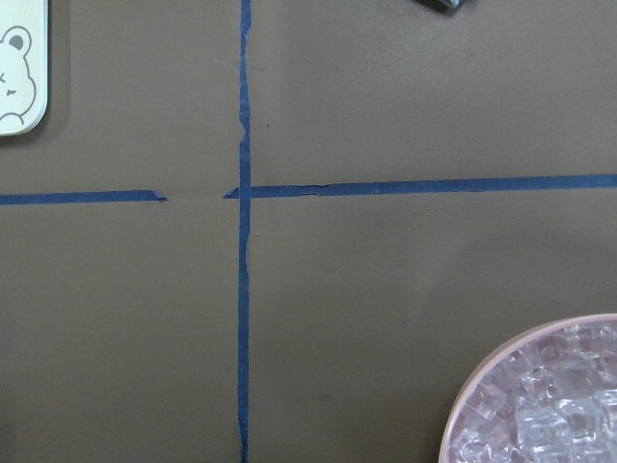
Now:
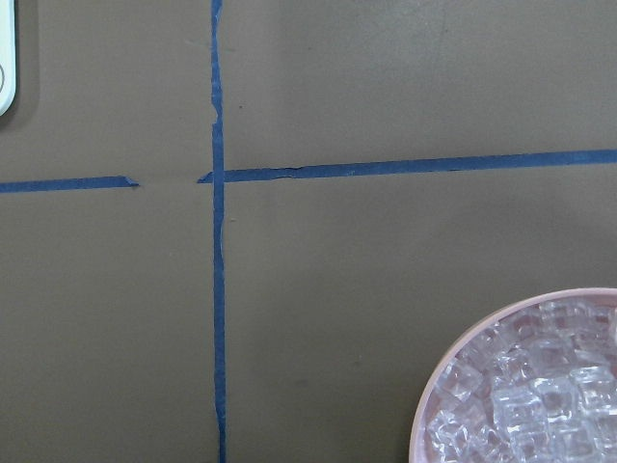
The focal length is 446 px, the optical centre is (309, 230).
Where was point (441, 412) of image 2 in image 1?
[464, 430]
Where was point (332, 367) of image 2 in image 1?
[354, 383]
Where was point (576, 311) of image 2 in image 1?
[601, 333]
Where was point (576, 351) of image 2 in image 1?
[600, 373]
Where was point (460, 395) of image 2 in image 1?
[485, 415]
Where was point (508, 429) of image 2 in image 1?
[534, 449]
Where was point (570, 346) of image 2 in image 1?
[594, 368]
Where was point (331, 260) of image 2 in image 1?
[355, 277]
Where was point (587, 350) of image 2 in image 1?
[610, 372]
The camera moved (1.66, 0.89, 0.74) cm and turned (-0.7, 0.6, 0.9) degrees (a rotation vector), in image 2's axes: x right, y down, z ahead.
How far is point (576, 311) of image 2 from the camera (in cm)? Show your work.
Same point in image 1: (601, 333)
Lens distortion: small
With the camera's turn undone = (601, 333) rotated by (0.7, -0.6, -0.9) degrees = (595, 322)
Disparity in x = 595 - 576 = 19 px
Pixels from centre = 595 - 309 = 286 px
Depth = (focal length · move right - pixels from centre · move ahead) / disparity = (446 · 1.66 - 286 · 0.74) / 19 = (740.36 - 211.64) / 19 = 528.72 / 19 = 27.8 cm
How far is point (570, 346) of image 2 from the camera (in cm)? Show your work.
Same point in image 1: (594, 368)
Lens distortion: small
With the camera's turn undone = (594, 368) rotated by (0.7, -0.6, -0.9) degrees = (589, 357)
Disparity in x = 589 - 570 = 19 px
Pixels from centre = 589 - 309 = 280 px
Depth = (focal length · move right - pixels from centre · move ahead) / disparity = (446 · 1.66 - 280 · 0.74) / 19 = (740.36 - 207.2) / 19 = 533.16 / 19 = 28.1 cm
